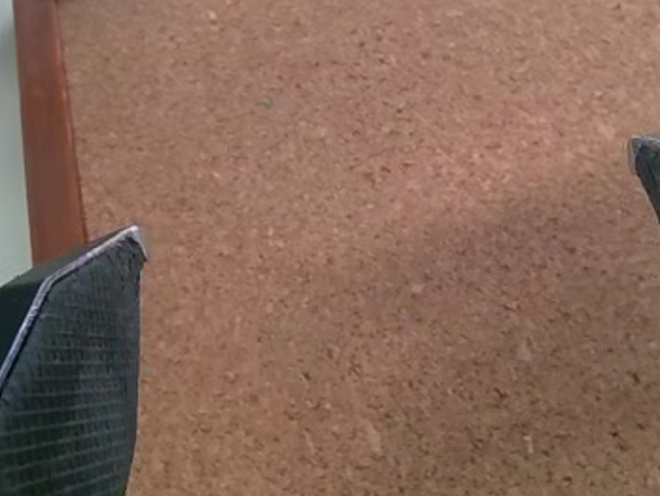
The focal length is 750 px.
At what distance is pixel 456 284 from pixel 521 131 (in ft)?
0.208

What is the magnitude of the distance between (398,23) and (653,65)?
94 mm

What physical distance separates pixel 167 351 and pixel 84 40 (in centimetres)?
14.0

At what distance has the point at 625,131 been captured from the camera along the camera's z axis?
0.251 metres

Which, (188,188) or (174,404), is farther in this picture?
(188,188)

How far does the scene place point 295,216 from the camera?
0.795 feet

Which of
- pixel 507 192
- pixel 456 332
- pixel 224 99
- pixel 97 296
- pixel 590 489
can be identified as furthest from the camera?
pixel 224 99

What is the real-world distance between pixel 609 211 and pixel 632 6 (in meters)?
0.096

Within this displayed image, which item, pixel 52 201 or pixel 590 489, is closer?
pixel 590 489

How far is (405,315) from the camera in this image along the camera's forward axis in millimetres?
223

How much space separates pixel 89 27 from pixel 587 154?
19.6cm

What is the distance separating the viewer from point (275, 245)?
23.7cm

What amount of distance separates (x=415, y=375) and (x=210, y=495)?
0.064 metres

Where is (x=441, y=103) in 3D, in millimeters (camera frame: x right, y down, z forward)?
(40, -51, 262)

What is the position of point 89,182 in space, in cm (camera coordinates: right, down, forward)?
(-8.3, -2.3, 25.4)

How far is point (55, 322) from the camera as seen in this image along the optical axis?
7.6cm

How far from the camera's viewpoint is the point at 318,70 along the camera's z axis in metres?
0.273

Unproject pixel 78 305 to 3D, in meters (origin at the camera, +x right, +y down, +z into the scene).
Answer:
(-0.028, 0.006, 0.082)

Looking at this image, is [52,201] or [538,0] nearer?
[52,201]

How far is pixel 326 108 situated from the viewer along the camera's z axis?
263mm

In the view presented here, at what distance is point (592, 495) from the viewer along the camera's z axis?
19.6cm

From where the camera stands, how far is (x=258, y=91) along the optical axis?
270 mm

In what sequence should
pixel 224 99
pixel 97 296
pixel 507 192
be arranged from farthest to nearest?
pixel 224 99 > pixel 507 192 > pixel 97 296
